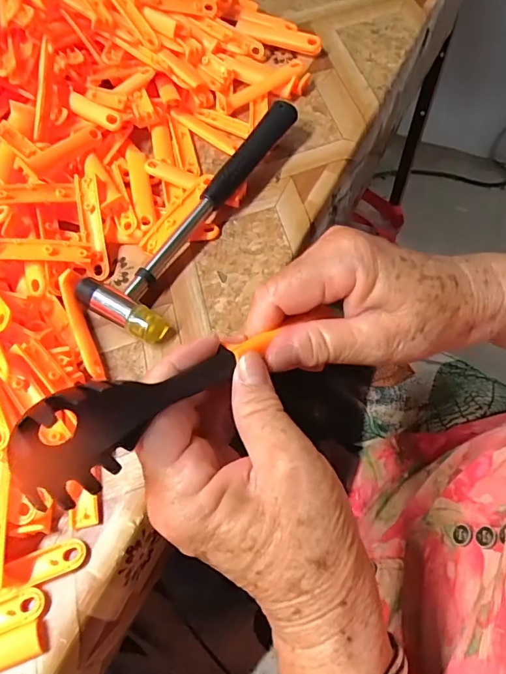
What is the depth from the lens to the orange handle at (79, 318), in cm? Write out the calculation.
Edge pixels: (65, 270), (96, 380)
Real size parallel to the image plane ≈ 6.9 cm
Size in pixels = √((96 - 65)² + (380 - 270)²) = 114 px
Focal length ≈ 470 px
Distance = focal length × real size / size in pixels = 470 × 6.9 / 114 = 28.4 cm
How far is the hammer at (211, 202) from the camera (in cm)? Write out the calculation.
Edge pixels: (280, 101), (137, 338)
Real size parallel to the image plane ≈ 19.1 cm
Size in pixels = √((280 - 137)² + (338 - 101)²) = 277 px
Distance = focal length × real size / size in pixels = 470 × 19.1 / 277 = 32.4 cm
